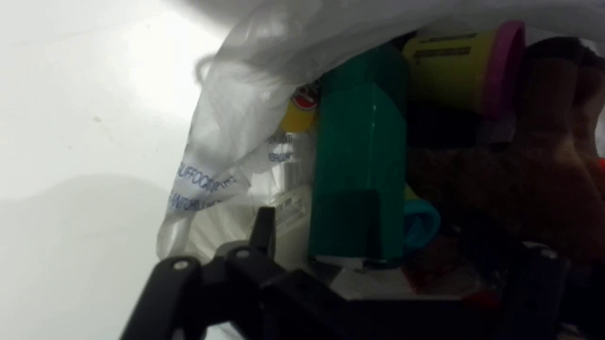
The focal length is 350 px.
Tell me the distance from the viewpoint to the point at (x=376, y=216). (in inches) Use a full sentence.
The point at (x=376, y=216) sits 5.5in from the camera.
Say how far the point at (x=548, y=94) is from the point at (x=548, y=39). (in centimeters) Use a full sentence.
A straight line from the point at (x=548, y=94) to the point at (x=548, y=39) would be 4.0cm long.
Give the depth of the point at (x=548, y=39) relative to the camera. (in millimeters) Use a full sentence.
In this image, the depth of the point at (x=548, y=39) is roughly 196mm.
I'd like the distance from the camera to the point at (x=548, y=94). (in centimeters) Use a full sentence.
The camera sees the point at (x=548, y=94) at a depth of 18.0cm.
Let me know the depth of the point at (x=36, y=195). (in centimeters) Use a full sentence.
The distance from the camera to the point at (x=36, y=195) is 23.6cm.
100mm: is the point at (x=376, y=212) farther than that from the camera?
Yes
